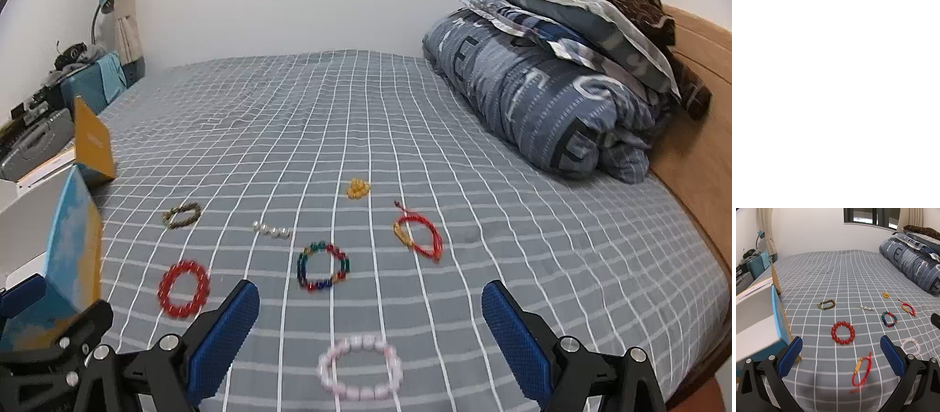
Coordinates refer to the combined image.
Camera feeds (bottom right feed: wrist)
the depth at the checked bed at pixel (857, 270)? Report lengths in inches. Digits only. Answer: 26.7
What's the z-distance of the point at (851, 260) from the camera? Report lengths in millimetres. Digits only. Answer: 844
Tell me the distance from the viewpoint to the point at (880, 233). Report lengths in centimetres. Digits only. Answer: 82.0
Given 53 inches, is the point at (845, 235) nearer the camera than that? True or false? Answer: true
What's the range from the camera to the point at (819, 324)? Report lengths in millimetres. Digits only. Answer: 294
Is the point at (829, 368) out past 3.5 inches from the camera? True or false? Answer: true
